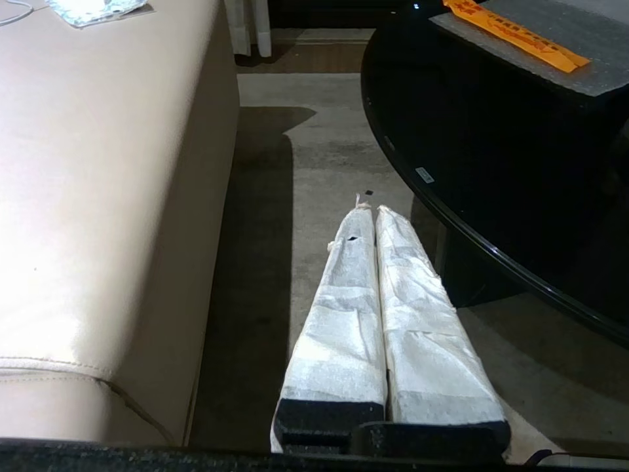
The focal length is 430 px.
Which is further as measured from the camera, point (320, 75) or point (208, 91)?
point (320, 75)

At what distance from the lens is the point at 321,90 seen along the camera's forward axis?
136.4cm

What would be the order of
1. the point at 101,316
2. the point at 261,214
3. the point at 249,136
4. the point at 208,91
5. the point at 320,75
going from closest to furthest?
the point at 101,316 < the point at 208,91 < the point at 261,214 < the point at 249,136 < the point at 320,75

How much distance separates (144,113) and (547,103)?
1.692 ft

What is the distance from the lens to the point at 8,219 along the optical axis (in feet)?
1.379

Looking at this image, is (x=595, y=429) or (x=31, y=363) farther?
(x=595, y=429)

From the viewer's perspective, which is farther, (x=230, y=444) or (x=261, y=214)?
(x=261, y=214)

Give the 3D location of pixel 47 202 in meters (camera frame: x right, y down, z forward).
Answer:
(-0.266, -0.033, 0.434)

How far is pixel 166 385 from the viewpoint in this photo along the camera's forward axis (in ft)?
1.483

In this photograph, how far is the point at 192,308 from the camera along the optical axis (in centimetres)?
56.0

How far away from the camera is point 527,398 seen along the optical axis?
0.713 metres

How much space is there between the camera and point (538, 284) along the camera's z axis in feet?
1.181

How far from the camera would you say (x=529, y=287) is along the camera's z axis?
14.41 inches

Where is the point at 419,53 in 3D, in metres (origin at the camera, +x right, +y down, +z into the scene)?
(0.158, -0.275, 0.635)

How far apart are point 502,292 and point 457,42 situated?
0.464 metres

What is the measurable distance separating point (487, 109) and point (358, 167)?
1.920ft

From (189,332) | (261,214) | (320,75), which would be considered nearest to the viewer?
(189,332)

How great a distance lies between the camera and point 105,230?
0.412 metres

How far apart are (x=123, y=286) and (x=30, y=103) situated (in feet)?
1.037

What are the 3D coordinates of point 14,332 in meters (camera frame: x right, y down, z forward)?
(-0.240, 0.077, 0.347)

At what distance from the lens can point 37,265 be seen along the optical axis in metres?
0.386

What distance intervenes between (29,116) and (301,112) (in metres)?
0.856

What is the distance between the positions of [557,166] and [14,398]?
55.0cm
